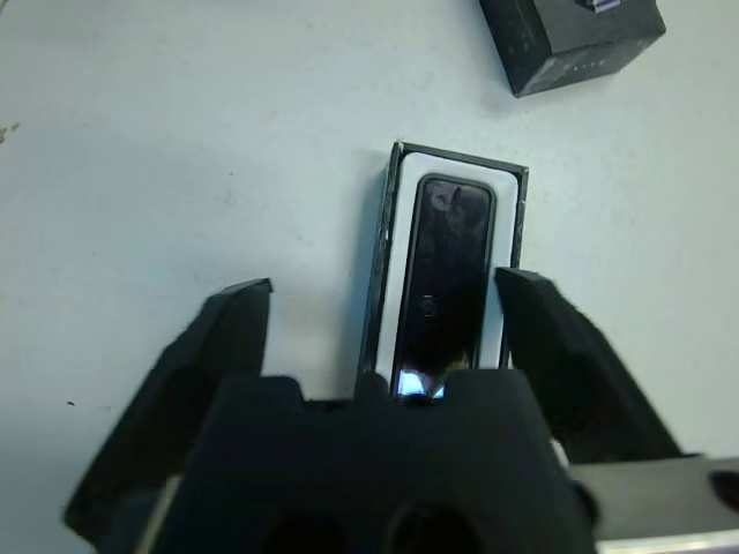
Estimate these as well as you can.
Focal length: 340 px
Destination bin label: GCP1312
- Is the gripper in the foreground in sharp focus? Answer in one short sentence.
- No, the nearest parts of the gripper look blurry.
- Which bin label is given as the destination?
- GCP1312
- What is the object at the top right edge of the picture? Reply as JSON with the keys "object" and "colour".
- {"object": "box-shaped block", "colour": "black"}
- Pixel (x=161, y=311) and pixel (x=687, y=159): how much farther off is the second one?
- 1.3 in
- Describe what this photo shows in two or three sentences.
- A black gripper with its fingers open reaches over a pale, slightly marked surface. Near the right finger lies a long rectangular object with a dark outer edge, a white border and a glossy black centre. Part of another dark, box-shaped object is visible at the top right.
